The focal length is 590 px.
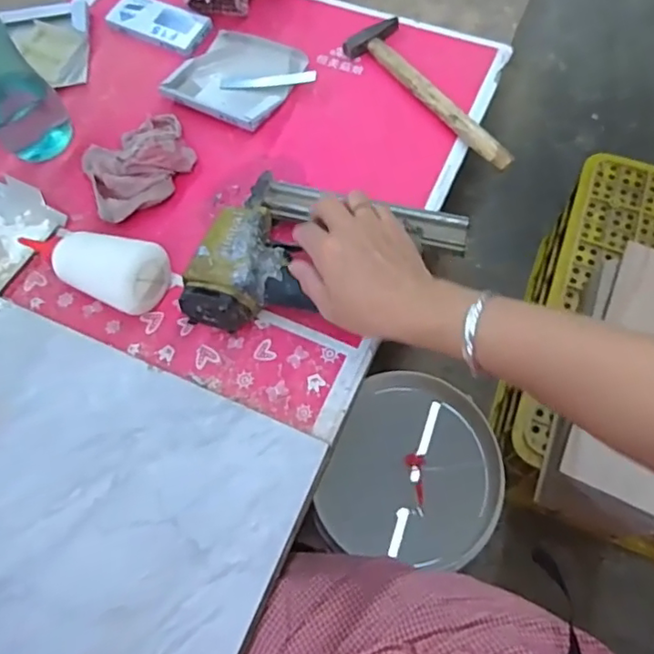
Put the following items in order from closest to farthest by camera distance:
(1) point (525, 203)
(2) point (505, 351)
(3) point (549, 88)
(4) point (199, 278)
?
(2) point (505, 351), (4) point (199, 278), (1) point (525, 203), (3) point (549, 88)

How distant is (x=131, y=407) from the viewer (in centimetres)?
51.6

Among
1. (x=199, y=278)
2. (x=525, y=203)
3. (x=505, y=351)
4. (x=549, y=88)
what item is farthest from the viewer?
(x=549, y=88)

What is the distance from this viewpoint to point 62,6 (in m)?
0.709

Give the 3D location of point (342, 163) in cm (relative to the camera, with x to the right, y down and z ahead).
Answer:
(1.6, -17.6, 61.2)

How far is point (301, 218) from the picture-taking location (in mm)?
553

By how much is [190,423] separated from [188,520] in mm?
75

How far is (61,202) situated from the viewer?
2.048ft

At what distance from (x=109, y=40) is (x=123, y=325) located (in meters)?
0.385

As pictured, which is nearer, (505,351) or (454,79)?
(505,351)

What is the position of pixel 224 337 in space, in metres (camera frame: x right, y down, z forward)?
(-0.093, 0.008, 0.547)

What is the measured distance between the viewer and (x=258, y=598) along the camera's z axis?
0.461m

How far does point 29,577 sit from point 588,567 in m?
0.902

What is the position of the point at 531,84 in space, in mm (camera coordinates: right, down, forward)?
(573, -681, 1553)

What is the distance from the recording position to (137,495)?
0.494 metres

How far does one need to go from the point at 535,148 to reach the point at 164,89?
103.3 centimetres

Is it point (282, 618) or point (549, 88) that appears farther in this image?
point (549, 88)

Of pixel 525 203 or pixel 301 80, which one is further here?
pixel 525 203

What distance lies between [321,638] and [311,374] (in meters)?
0.211

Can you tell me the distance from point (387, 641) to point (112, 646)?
0.669 ft

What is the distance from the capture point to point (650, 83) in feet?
4.889

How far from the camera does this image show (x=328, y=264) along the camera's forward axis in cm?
45.6

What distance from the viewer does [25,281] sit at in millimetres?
595
